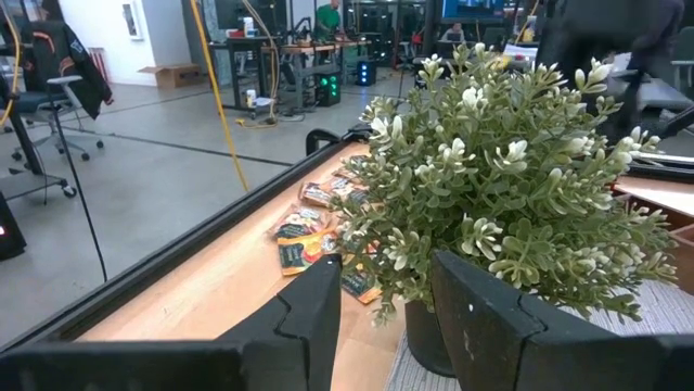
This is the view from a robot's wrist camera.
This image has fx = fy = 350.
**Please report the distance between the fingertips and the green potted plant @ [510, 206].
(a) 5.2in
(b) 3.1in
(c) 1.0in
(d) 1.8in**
(b)

